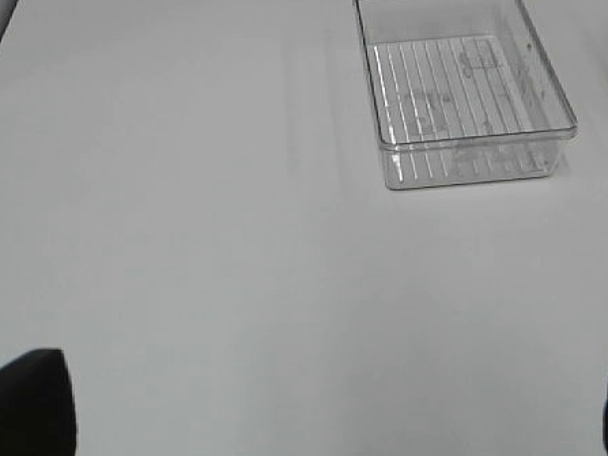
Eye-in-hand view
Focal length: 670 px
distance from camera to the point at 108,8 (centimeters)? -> It's 64.3 cm away.
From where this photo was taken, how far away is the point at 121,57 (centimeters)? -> Somewhere near 59.5 cm.
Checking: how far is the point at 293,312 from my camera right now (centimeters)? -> Somewhere near 42.0 cm.
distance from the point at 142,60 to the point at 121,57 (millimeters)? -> roughly 19 mm
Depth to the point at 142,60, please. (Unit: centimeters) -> Its depth is about 59.0 cm.
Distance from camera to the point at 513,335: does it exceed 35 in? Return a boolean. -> False
